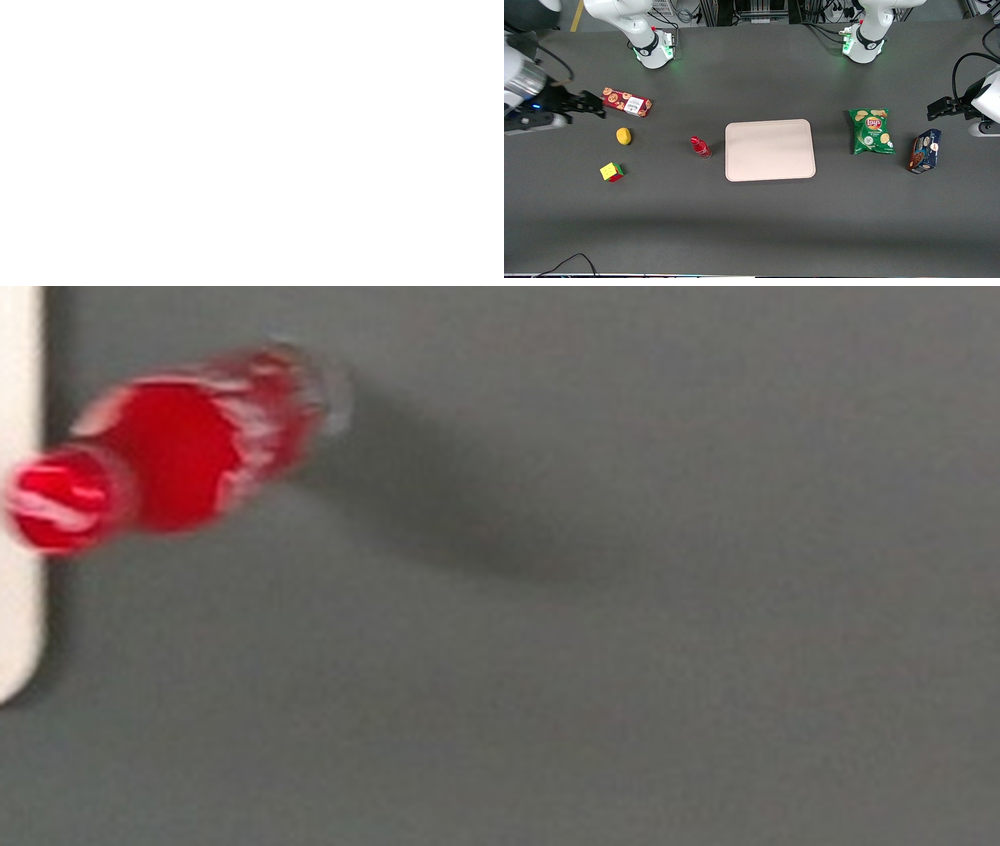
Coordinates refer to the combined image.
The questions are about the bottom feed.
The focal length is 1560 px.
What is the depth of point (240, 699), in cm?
62.0
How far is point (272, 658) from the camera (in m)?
0.62
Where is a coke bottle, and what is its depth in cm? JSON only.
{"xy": [171, 453], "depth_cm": 45.0}
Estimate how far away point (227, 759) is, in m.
0.62
